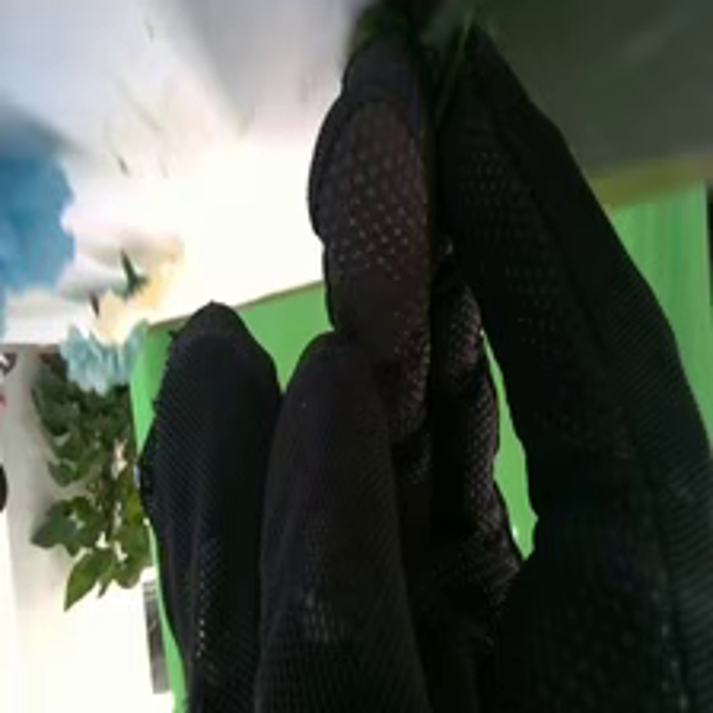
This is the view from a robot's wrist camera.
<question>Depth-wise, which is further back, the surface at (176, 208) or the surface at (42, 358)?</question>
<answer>The surface at (42, 358).</answer>
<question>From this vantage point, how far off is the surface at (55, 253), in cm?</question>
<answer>9.7 centimeters.</answer>
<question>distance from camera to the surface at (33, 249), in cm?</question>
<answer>9.2 centimeters.</answer>
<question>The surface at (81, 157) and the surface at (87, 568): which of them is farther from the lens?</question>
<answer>The surface at (87, 568).</answer>
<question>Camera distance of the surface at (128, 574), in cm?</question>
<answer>259.1 centimeters.</answer>
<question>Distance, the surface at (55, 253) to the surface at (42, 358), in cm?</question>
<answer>304.4 centimeters.</answer>
